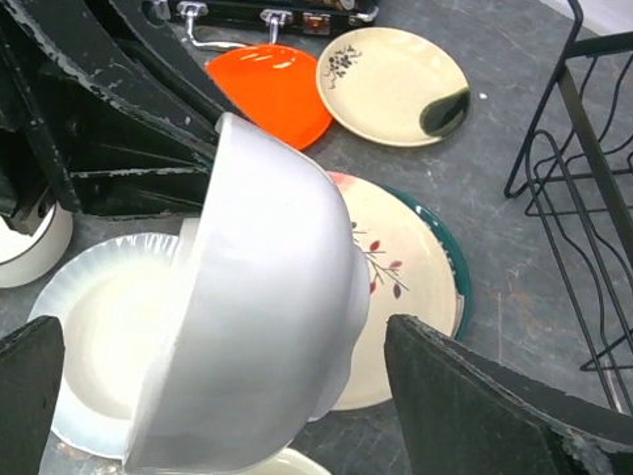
Would you say the surface at <442, 398> or the surface at <324, 17> is farther from the camera?
The surface at <324, 17>
please estimate depth for the surface at <427, 87>
(Unit: centimetres)
59.6 cm
How far away does the surface at <24, 445> sit from the point where this was shot? (Unit: centimetres)
11.0 cm
Find the distance between the surface at <502, 26> and the camera. (Unit: centimetres)
65.0 cm
Camera-to-surface at <437, 268> range? (Unit: centimetres)
47.2 cm
Report the depth value at the surface at <112, 345>. (Unit: centimetres)
44.2 cm
